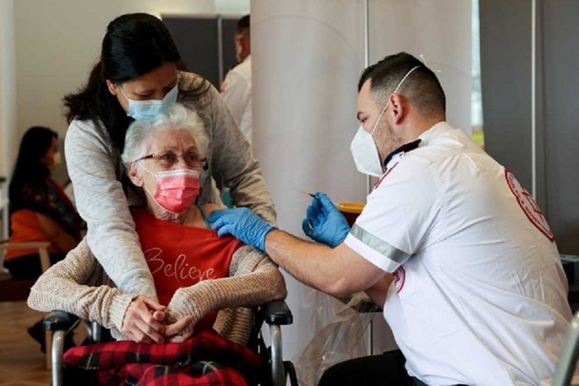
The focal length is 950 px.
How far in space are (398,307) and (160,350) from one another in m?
0.55

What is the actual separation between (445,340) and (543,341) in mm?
199

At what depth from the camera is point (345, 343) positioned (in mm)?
3084

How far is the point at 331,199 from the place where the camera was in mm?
3350

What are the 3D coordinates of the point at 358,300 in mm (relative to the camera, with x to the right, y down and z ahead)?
(193, 301, 2641)

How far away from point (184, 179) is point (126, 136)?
0.65 ft

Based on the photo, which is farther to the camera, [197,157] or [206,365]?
[197,157]

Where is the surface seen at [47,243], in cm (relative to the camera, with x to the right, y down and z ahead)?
(-128, 27, 500)

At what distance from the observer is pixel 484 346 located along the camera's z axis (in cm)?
193

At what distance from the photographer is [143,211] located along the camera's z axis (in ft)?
8.27

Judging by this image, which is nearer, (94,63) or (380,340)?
(94,63)

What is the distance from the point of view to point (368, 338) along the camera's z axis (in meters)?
3.39

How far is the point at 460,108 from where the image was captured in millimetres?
3451

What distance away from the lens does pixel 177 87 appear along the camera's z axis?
2.42m

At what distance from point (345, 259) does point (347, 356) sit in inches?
42.6

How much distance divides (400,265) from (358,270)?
9 cm

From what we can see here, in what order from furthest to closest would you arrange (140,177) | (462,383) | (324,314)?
(324,314), (140,177), (462,383)

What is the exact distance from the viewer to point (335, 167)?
132 inches

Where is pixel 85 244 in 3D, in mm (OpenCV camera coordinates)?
(-523, 131, 2432)

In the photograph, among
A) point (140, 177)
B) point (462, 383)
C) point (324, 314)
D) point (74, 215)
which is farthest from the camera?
point (74, 215)

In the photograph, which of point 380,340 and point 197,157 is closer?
point 197,157

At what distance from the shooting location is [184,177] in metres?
2.39

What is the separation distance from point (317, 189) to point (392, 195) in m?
1.36
